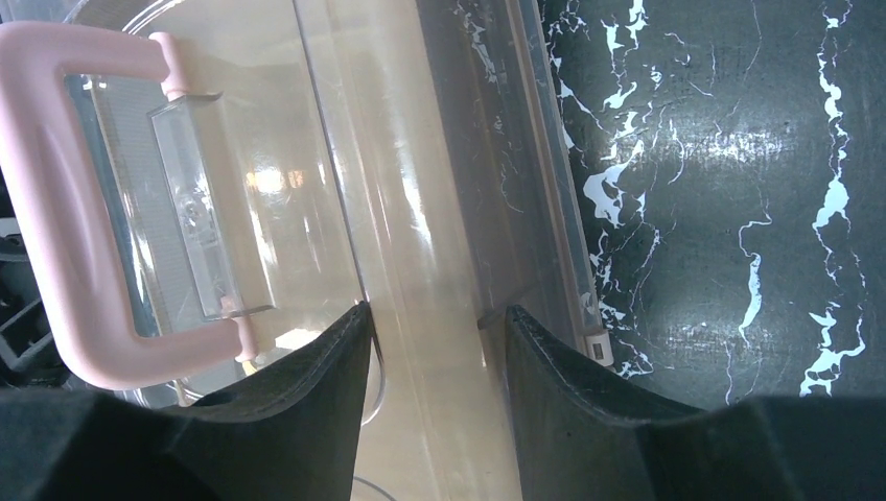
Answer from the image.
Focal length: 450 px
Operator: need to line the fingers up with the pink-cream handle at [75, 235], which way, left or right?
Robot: Left
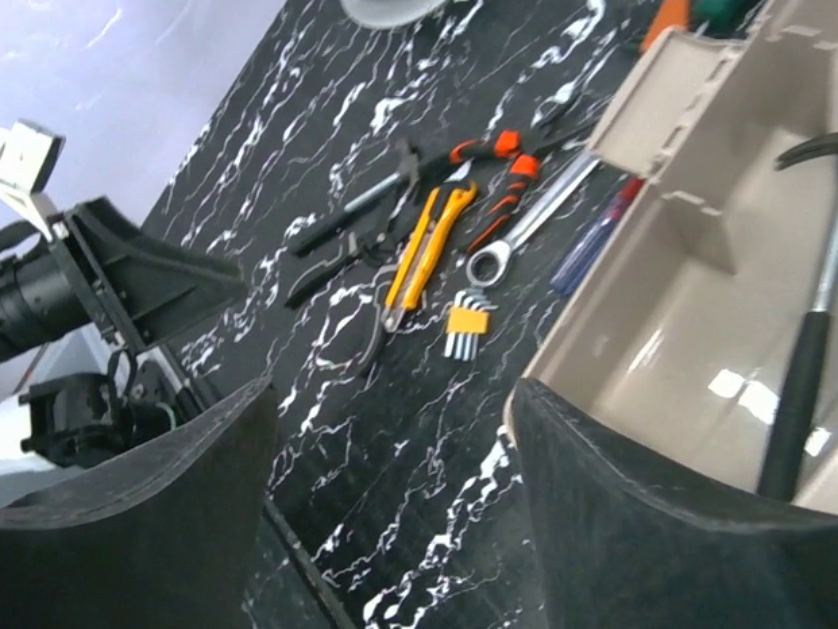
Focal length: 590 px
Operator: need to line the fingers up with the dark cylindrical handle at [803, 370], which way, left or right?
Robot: Right
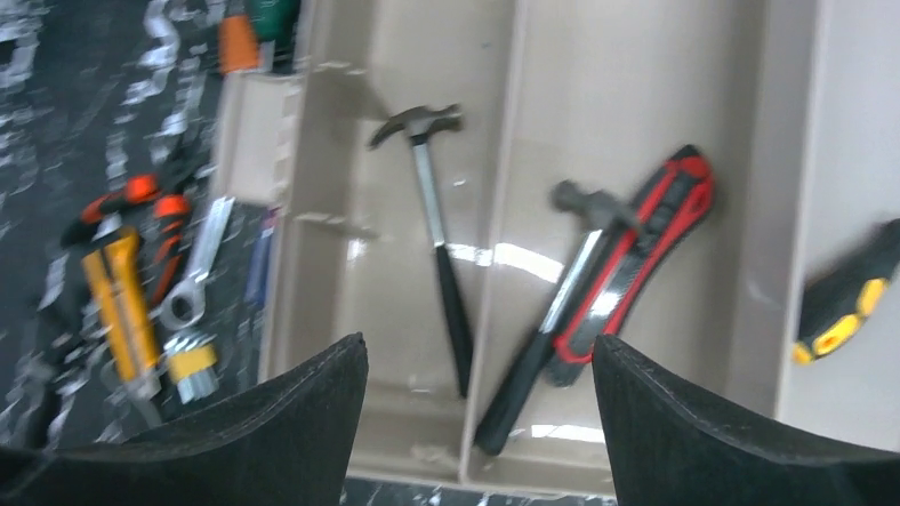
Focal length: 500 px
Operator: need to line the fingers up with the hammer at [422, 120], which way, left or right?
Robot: Left
